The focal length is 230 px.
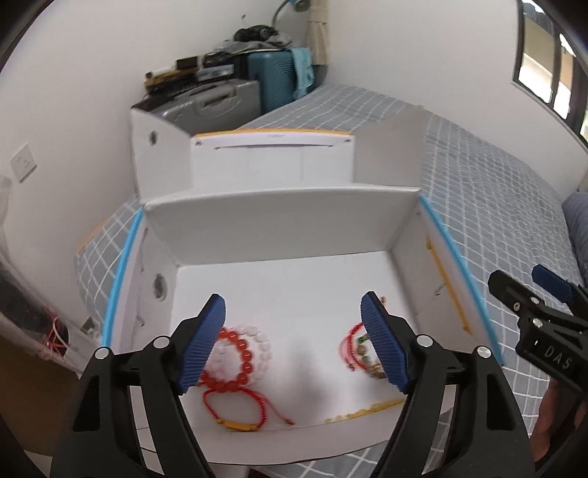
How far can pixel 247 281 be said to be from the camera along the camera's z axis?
0.29 meters

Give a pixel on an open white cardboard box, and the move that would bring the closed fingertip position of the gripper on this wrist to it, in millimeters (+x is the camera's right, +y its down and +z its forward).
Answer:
[283,224], offset (-11, -55, 135)

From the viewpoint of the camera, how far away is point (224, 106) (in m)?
0.64

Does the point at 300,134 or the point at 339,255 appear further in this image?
the point at 300,134

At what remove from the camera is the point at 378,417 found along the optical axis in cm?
18.6

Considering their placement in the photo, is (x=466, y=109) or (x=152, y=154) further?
(x=466, y=109)

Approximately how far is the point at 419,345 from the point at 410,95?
4.004 feet

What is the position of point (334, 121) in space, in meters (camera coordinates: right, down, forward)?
(0.153, -0.439, 0.732)

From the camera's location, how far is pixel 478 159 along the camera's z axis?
25.62 inches

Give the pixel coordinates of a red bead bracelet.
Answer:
(241, 359)

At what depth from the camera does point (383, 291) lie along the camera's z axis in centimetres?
29.1

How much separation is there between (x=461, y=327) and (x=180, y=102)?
0.81 meters

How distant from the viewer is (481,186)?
1.783ft

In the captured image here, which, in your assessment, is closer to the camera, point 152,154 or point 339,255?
point 152,154

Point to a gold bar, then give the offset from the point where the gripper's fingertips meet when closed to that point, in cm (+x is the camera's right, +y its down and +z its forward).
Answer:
(240, 425), offset (-5.5, 15.9, 4.5)

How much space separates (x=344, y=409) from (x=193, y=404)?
0.555 ft

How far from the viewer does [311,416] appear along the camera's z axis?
0.19 metres

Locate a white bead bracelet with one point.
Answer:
[263,348]

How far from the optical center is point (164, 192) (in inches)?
10.44

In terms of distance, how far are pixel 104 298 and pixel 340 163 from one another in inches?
20.19

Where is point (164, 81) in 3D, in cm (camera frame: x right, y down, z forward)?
(-42.9, -53.7, 52.0)
